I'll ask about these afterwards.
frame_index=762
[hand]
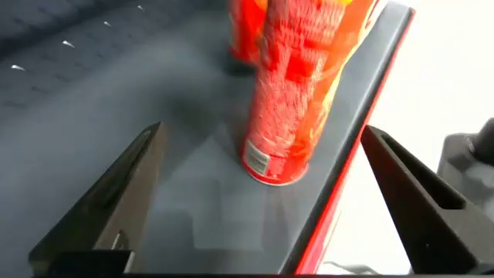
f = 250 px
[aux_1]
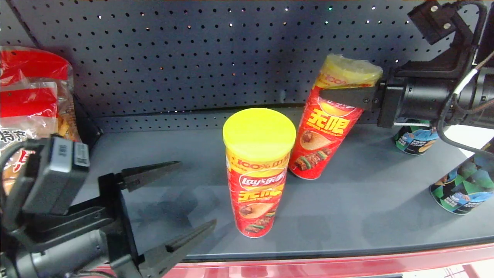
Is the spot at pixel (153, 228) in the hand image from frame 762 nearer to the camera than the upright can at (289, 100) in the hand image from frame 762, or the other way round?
the upright can at (289, 100) in the hand image from frame 762
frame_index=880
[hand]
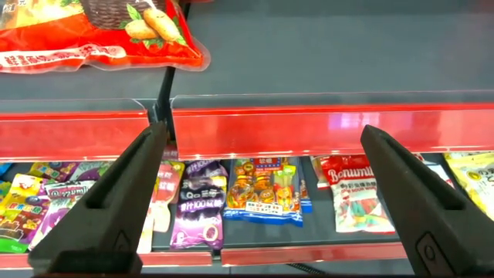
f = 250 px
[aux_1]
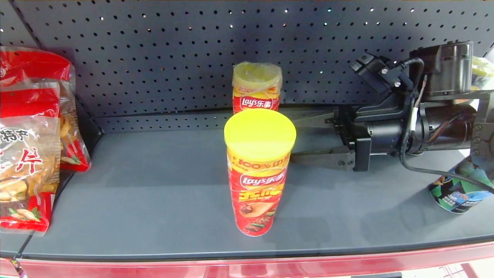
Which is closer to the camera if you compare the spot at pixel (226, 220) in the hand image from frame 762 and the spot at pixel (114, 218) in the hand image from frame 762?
the spot at pixel (114, 218) in the hand image from frame 762
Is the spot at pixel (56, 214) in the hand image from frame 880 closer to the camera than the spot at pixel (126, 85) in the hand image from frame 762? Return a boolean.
false
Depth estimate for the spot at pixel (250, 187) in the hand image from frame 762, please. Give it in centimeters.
18.5 centimetres
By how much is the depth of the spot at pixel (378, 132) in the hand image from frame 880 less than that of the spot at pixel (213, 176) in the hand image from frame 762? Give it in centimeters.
7.4 centimetres
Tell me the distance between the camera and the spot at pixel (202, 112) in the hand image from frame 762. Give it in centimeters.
23.5 centimetres
